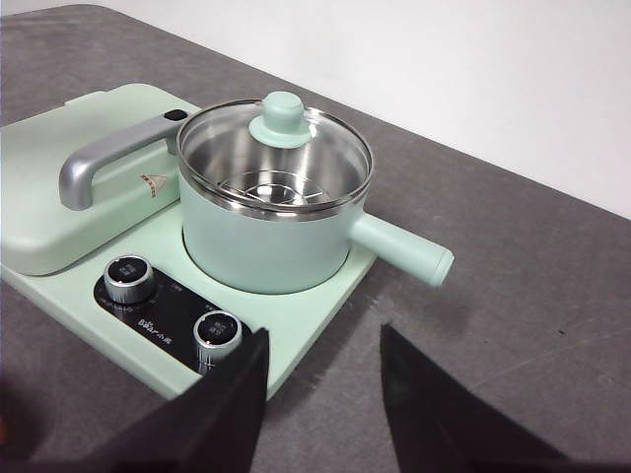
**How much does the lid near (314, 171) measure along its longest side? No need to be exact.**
It comes to about 15 centimeters.

